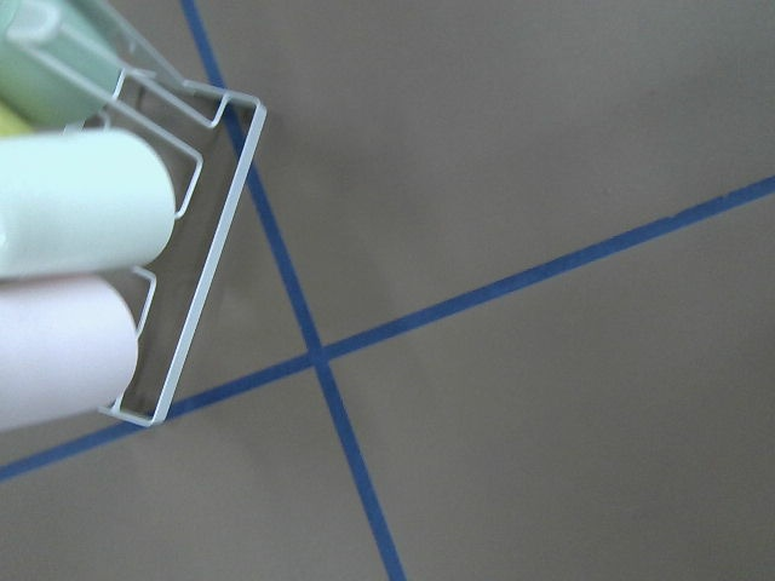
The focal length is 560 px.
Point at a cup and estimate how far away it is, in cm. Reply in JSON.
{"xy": [68, 338], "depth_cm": 24.7}
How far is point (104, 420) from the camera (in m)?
0.367
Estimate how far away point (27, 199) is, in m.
0.229
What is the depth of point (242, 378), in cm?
36.0
